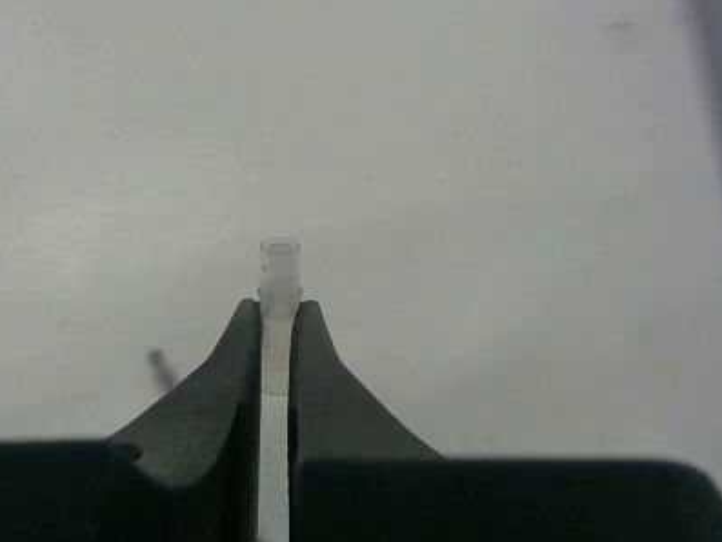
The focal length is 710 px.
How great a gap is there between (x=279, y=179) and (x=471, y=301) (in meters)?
0.15

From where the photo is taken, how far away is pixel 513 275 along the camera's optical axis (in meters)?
0.47

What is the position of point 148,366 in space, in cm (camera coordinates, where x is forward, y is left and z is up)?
(33.9, 10.3, -4.6)

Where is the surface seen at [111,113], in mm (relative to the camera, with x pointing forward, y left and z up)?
(339, 123, 78)

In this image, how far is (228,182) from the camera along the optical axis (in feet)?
1.21

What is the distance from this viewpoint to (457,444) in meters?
0.43

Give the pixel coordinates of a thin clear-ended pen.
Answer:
[280, 262]

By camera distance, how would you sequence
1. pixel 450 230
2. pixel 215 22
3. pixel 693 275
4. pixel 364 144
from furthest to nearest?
pixel 693 275 > pixel 450 230 > pixel 364 144 > pixel 215 22

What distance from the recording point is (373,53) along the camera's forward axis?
0.43 metres

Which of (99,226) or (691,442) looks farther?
(691,442)

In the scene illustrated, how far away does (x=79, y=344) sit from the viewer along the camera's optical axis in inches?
12.69

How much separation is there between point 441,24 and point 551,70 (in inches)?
3.93

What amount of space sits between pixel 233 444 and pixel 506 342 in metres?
0.40

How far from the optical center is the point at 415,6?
17.56 inches

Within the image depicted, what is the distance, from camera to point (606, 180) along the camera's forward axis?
527 mm

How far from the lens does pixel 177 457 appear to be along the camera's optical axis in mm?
74

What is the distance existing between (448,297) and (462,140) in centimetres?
10.1

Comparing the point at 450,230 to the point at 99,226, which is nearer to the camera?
the point at 99,226
